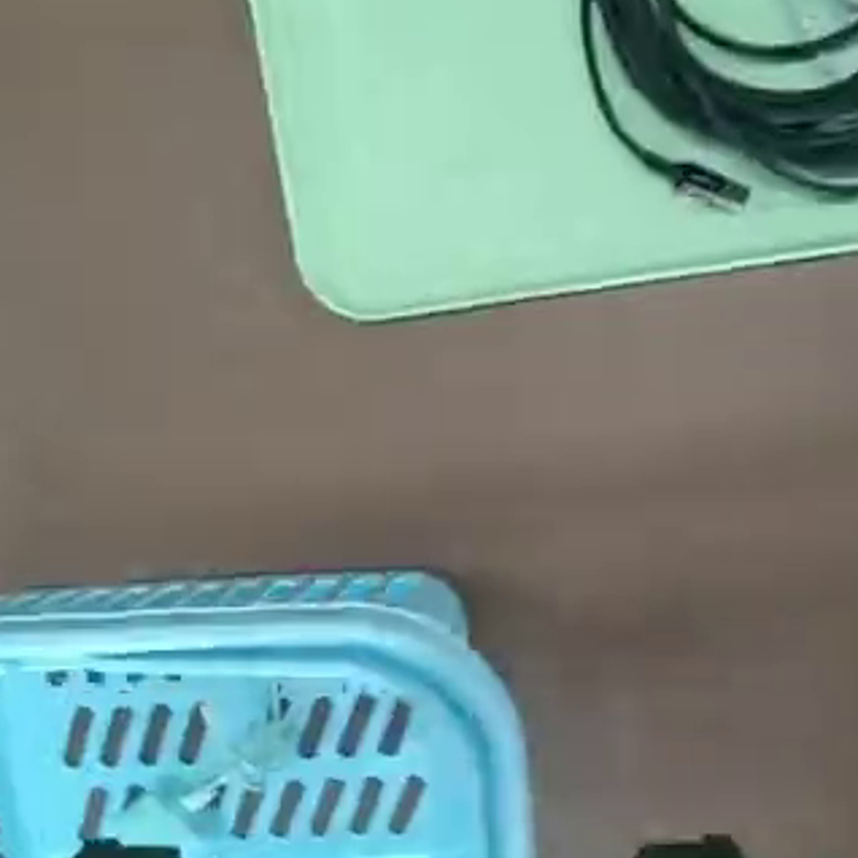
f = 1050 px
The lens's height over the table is 50 centimetres.
